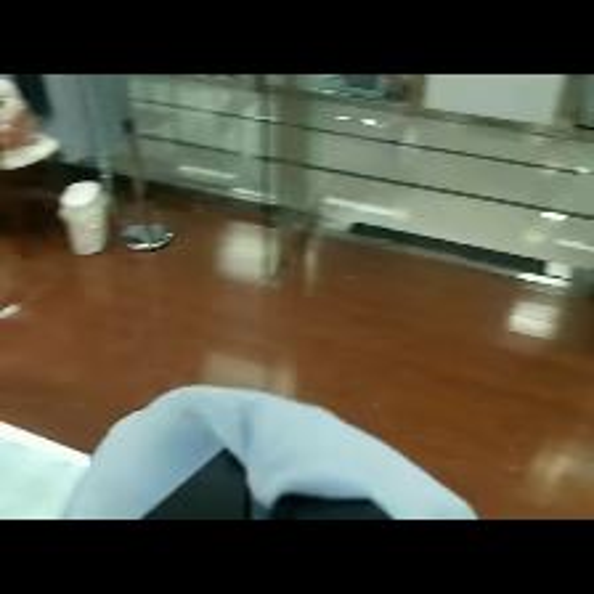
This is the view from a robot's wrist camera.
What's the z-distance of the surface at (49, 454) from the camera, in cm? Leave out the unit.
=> 87.2
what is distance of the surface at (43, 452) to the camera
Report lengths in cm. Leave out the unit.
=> 87.6
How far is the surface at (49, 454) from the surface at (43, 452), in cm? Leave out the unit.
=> 1.0
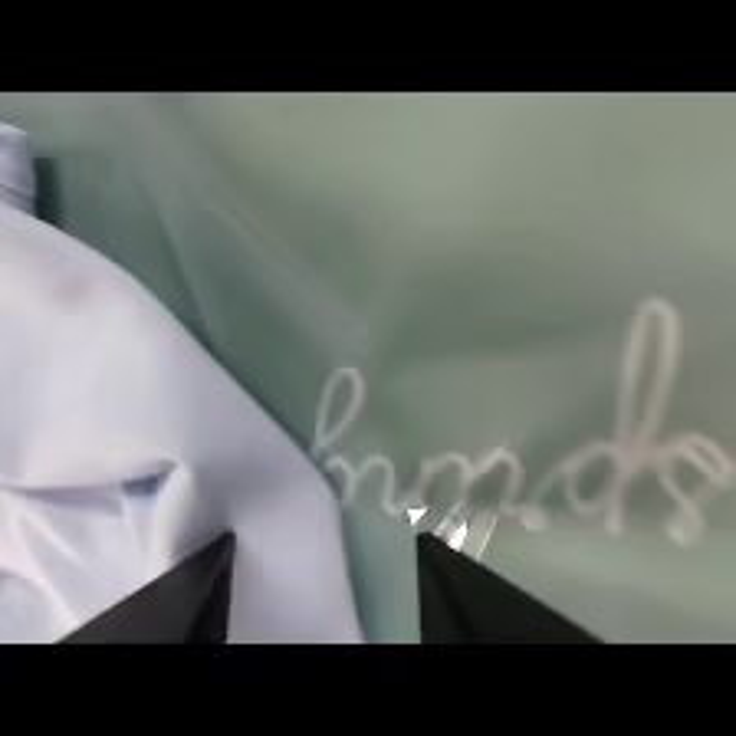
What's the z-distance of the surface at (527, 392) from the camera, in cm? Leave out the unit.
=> 15.4
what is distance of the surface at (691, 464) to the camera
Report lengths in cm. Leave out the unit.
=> 14.2
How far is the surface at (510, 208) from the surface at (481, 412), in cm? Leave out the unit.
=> 4.5
